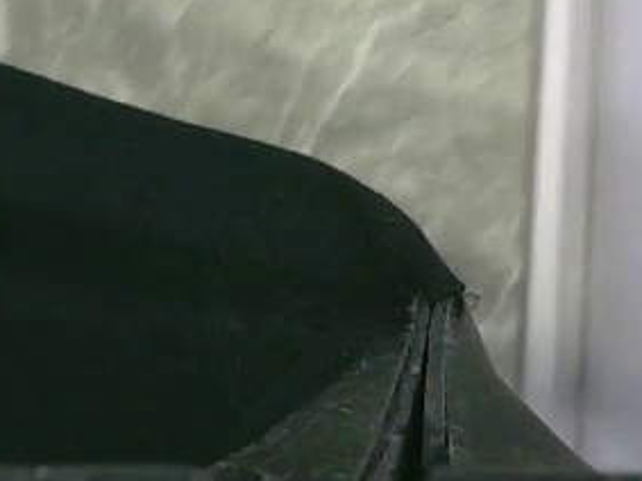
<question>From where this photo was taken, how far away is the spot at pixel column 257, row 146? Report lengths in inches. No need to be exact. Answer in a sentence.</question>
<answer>Seen from the camera, the spot at pixel column 257, row 146 lies at a depth of 10 in.</answer>
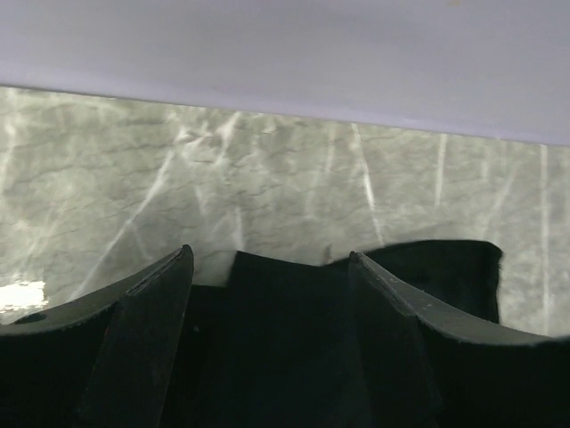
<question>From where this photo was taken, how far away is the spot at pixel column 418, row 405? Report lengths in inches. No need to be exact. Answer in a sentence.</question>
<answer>Seen from the camera, the spot at pixel column 418, row 405 lies at a depth of 3 in.</answer>
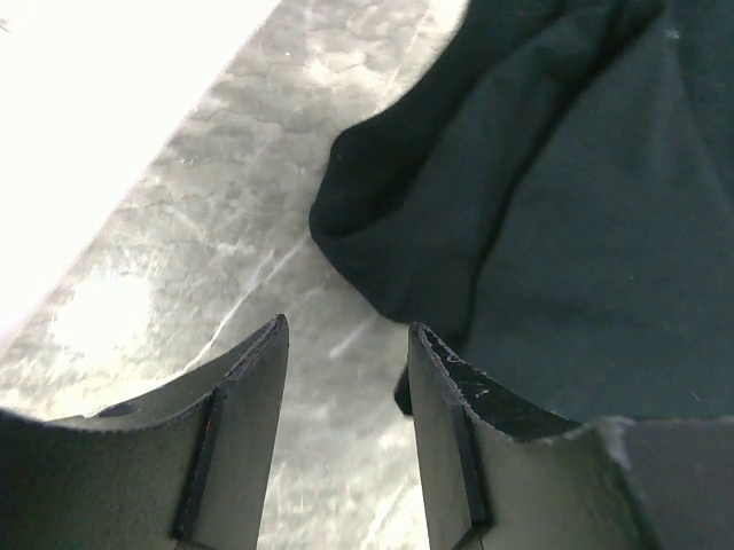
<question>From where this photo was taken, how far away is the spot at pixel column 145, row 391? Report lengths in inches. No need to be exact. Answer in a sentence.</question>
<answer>Seen from the camera, the spot at pixel column 145, row 391 lies at a depth of 6 in.</answer>
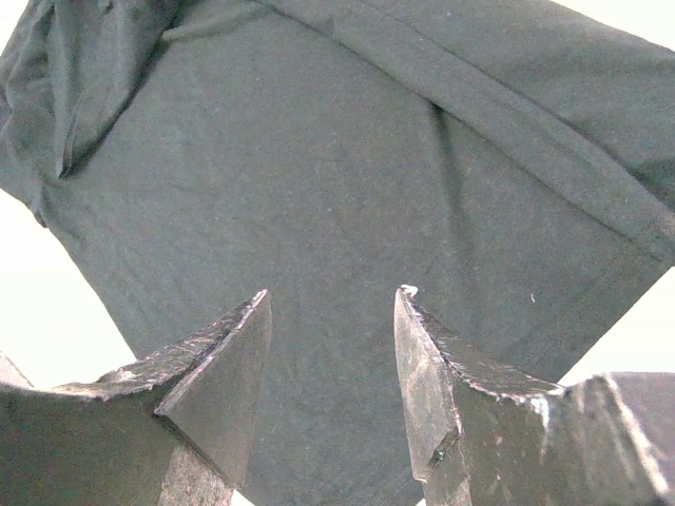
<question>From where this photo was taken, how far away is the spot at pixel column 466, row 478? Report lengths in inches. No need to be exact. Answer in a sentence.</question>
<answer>Seen from the camera, the spot at pixel column 466, row 478 lies at a depth of 3 in.</answer>
